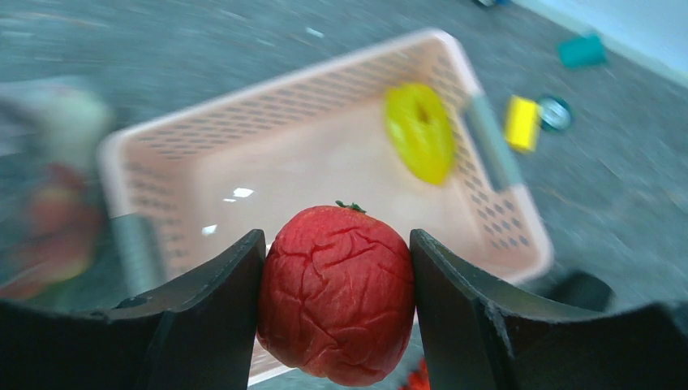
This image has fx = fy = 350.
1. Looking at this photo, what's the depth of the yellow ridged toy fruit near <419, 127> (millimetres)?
314 millimetres
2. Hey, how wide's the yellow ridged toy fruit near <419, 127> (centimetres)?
5.2 centimetres
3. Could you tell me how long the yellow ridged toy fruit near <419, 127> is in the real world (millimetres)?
98 millimetres
